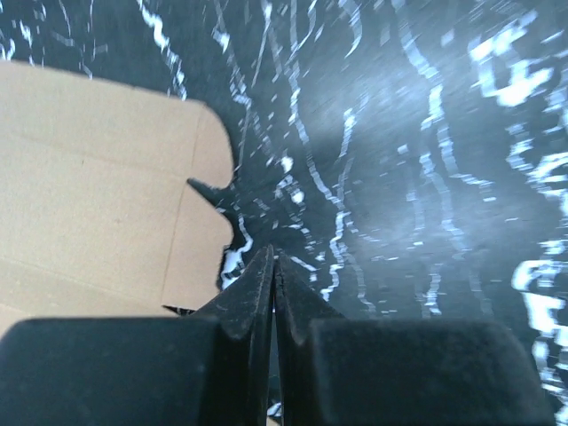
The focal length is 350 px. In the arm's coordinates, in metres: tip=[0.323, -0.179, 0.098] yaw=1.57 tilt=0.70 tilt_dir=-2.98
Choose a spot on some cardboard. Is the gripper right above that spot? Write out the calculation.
Cardboard: pixel (107, 234)
Going straight down, the gripper lands at: (291, 223)
Gap right in the image ≈ -0.132 m
Gap up in the image ≈ -0.013 m
Image right, in the arm's axes = (cos(yaw), sin(yaw)) = (cos(1.57), sin(1.57)) = (0.001, 1.000)
Image up, in the arm's axes = (-sin(yaw), cos(yaw)) = (-1.000, 0.001)
Move = gap right * image right + gap up * image up = -0.132 * (0.001, 1.000) + (-0.013) * (-1.000, 0.001) = (0.013, -0.132) m
Target = tip + move = (0.323, -0.179) + (0.013, -0.132) = (0.336, -0.311) m
Distance to move = sqrt(0.013^2 + (-0.132)^2) = 0.133 m
Lined up (within 0.02 m)? 0.133 >= 0.02, so no
